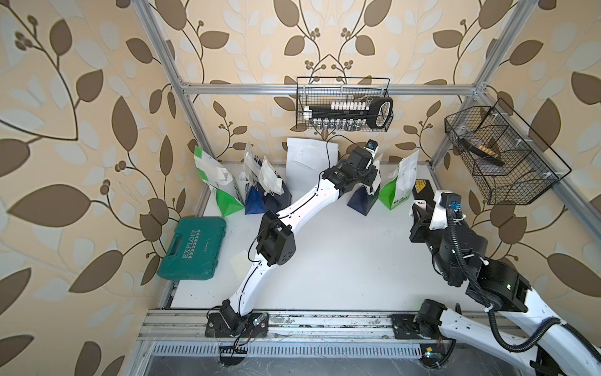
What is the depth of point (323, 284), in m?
0.856
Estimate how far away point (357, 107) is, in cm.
83.7
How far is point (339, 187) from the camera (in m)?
0.629
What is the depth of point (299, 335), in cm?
74.0
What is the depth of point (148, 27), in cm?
76.3
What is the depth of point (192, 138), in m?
1.083
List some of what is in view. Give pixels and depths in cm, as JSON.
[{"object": "blue white Cheerful bag", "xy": [255, 202], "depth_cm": 100.8}, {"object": "black socket set holder", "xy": [376, 112], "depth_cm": 84.7}, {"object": "green tool case", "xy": [194, 252], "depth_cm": 87.2}, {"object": "dark tool in basket", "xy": [478, 146], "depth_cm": 76.1}, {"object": "aluminium frame", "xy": [475, 92], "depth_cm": 92.6}]
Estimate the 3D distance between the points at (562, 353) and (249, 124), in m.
1.156
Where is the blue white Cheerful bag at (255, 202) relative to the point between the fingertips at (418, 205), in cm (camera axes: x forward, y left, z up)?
38.5, 53.0, -2.2
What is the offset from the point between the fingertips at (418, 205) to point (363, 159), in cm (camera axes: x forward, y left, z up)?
4.8, 13.5, 12.9
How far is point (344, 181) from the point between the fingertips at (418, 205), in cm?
20.6
